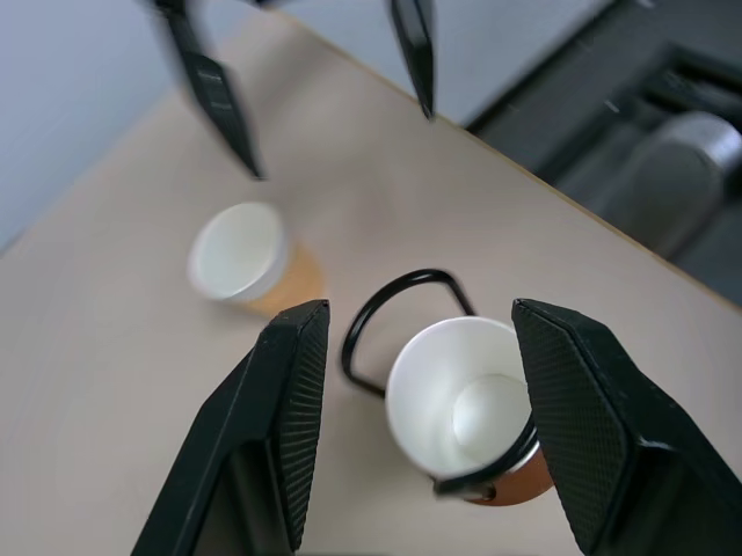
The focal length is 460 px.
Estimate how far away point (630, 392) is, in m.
0.064
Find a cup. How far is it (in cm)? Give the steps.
Pixel: (251, 232)
Edges: (213, 299), (291, 237)
Apparent size = sqrt((291 - 213)**2 + (299 - 237)**2) = 100 px
Actual size ~ 6.6 cm
Depth = focal length * actual size / apparent size = 460 * 6.6 / 100 = 30.4 cm
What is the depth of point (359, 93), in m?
0.433
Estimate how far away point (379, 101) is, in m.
0.419
